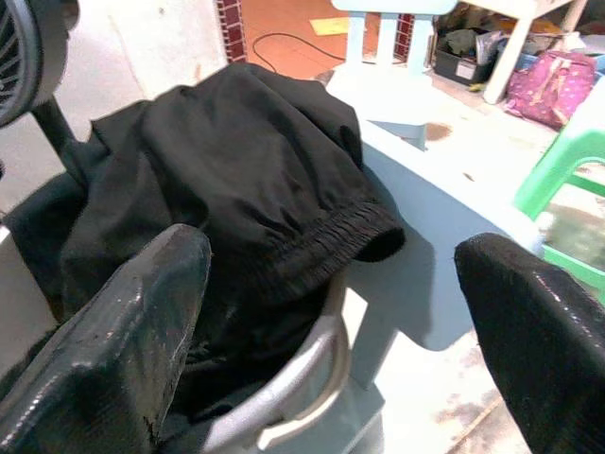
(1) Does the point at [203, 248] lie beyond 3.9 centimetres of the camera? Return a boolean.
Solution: true
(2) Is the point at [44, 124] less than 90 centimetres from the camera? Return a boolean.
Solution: true
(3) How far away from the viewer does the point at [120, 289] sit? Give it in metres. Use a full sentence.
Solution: The point at [120, 289] appears at a camera distance of 0.067 metres.
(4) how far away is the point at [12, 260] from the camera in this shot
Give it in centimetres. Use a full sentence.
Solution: The distance between the lens and the point at [12, 260] is 33.2 centimetres.
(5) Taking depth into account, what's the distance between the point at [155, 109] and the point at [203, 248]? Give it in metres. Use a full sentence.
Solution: The actual distance between the point at [155, 109] and the point at [203, 248] is close to 0.301 metres.
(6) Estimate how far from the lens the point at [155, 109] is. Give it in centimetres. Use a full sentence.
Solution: The depth of the point at [155, 109] is 35.2 centimetres.
